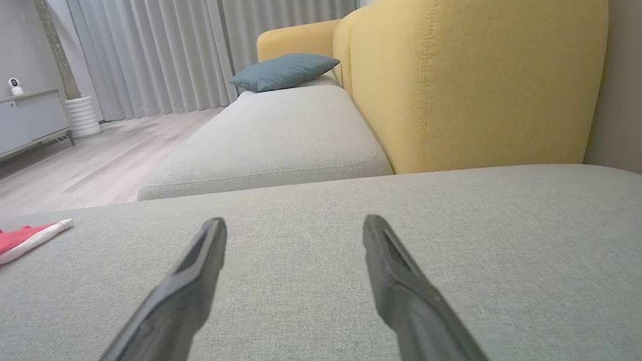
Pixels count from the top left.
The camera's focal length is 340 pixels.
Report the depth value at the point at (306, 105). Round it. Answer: Roughly 114cm from the viewpoint.
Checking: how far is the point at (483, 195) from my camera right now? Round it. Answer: About 40cm.
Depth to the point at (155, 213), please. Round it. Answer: Its depth is about 45cm.
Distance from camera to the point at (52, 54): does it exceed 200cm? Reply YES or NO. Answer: YES.
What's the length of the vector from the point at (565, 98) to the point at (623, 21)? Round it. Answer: Somewhere around 14cm.
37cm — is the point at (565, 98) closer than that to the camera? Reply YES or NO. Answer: NO.
